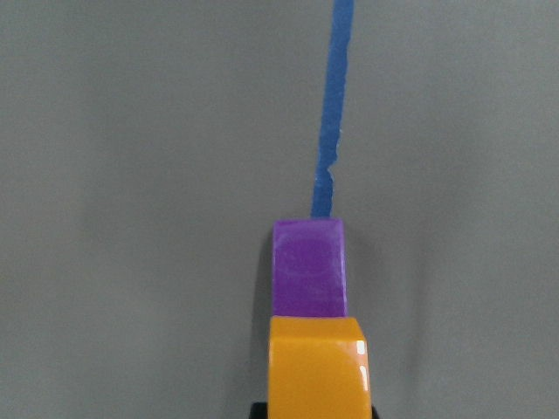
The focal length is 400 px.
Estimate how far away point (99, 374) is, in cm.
21.1
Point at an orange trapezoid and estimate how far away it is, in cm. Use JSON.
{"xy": [316, 367], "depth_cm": 12.7}
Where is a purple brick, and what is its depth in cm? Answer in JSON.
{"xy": [307, 266], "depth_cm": 17.0}
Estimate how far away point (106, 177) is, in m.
0.207
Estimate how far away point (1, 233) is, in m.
0.213
